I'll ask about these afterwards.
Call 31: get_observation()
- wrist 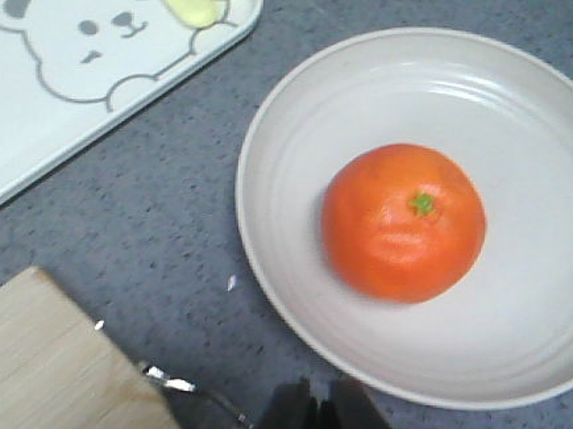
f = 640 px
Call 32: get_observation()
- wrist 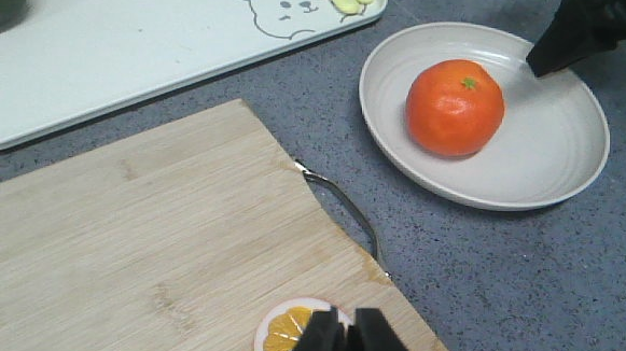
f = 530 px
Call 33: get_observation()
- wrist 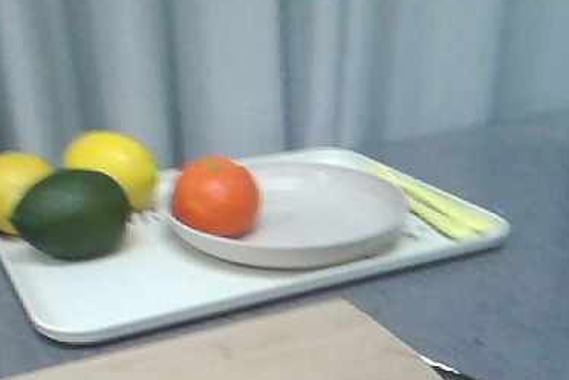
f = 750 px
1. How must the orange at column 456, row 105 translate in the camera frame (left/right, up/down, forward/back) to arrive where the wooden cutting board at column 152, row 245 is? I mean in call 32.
Left by 19.2 cm / down by 9.5 cm / back by 5.5 cm.
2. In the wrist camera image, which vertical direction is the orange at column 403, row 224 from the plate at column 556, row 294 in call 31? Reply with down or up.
Up.
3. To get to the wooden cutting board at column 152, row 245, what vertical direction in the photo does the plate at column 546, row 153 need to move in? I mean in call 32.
Down.
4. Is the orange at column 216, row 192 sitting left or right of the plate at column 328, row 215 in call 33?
Left.
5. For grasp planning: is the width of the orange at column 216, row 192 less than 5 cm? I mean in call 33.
Nope.
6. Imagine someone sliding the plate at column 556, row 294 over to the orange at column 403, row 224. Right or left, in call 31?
Left.
